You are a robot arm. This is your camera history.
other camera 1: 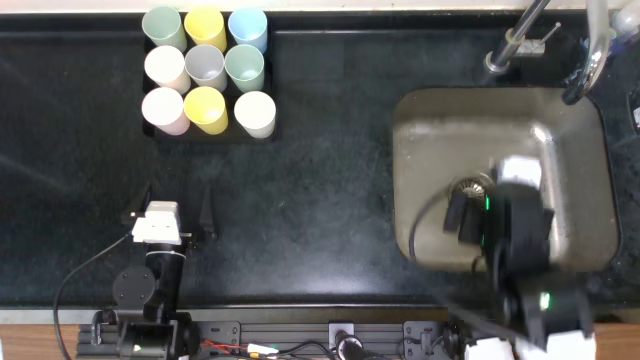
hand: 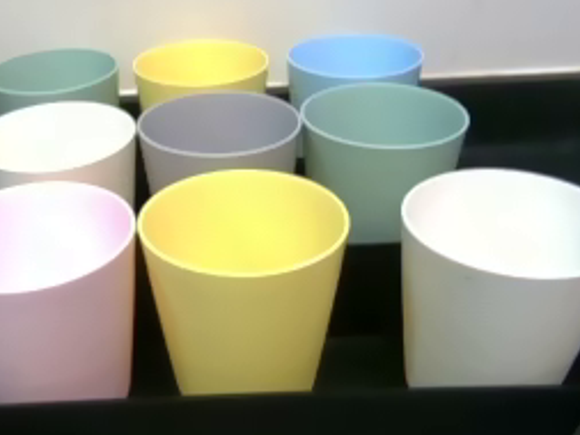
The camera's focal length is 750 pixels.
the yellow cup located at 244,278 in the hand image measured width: 66 millimeters
